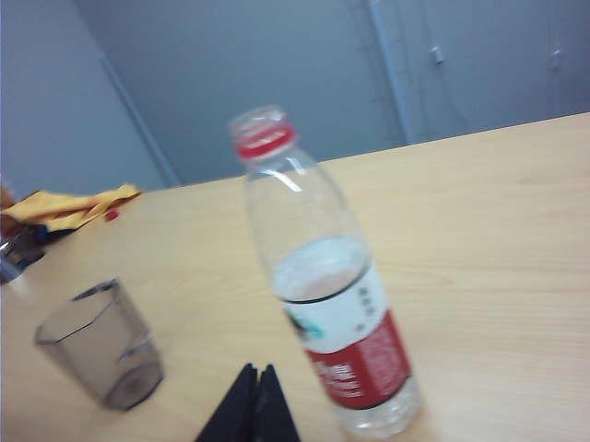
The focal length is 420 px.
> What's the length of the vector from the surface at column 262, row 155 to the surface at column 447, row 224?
Approximately 33.2 cm.
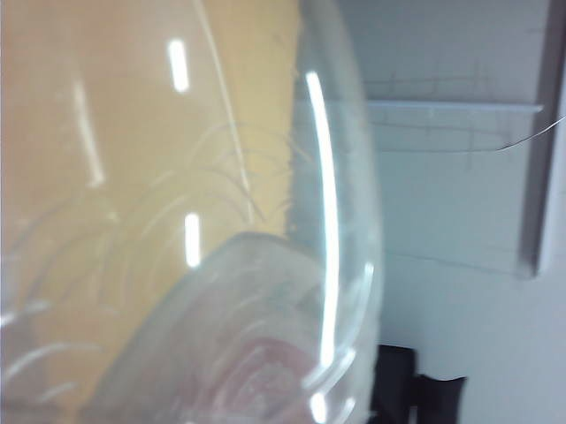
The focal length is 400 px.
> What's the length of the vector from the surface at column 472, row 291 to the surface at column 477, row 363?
Approximately 29.9 cm.
